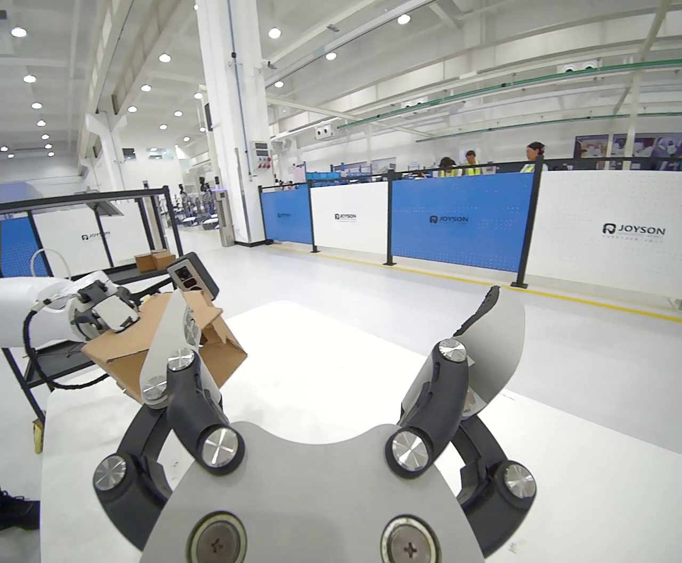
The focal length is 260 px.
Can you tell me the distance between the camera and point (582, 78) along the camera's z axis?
3.511m

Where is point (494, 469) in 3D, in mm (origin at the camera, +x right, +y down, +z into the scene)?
(47, 52, 67)

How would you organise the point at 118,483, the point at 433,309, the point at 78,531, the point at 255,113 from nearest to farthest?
the point at 118,483, the point at 78,531, the point at 433,309, the point at 255,113

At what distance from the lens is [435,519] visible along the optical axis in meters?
0.047

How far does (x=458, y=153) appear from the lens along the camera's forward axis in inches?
188.50

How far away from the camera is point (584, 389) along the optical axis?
113.6 cm

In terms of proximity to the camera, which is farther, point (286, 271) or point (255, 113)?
point (255, 113)

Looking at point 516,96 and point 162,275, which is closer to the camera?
point 162,275

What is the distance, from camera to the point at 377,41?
460.9cm

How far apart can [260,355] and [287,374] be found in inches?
3.63

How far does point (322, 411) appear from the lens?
40.4 centimetres

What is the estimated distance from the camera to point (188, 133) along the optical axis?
5.371 metres

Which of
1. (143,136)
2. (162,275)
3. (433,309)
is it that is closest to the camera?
(162,275)

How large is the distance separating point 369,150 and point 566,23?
11.620ft

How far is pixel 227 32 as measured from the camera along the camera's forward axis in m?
3.420

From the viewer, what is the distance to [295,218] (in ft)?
12.524

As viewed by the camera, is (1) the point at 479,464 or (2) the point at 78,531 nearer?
(1) the point at 479,464

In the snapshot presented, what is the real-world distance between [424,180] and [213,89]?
10.988ft

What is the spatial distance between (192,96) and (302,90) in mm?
2311

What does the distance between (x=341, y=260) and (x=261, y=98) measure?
9.239 feet

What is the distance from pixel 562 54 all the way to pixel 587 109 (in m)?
0.920

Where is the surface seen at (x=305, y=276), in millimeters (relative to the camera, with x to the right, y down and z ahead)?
(-232, -8, 2888)

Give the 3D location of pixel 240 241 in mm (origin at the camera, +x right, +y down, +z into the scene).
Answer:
(-1439, -600, 4382)
